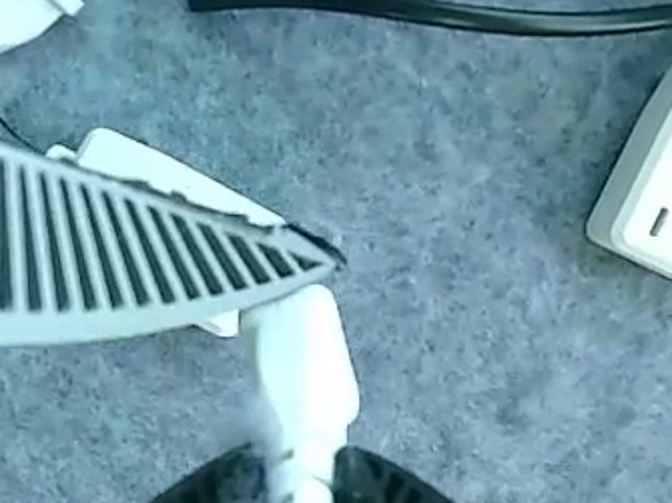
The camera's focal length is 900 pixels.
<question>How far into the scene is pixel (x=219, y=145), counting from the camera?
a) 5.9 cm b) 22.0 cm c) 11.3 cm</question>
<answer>b) 22.0 cm</answer>
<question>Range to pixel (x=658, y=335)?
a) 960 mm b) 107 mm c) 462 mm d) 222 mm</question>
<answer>d) 222 mm</answer>
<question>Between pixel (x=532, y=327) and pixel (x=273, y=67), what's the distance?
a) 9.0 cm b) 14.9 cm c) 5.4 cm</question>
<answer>a) 9.0 cm</answer>
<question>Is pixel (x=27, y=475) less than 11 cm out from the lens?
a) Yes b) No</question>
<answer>b) No</answer>
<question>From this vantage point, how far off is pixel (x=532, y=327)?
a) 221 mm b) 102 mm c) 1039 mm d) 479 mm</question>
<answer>a) 221 mm</answer>
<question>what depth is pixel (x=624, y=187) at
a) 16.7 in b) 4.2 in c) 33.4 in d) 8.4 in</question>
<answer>d) 8.4 in</answer>
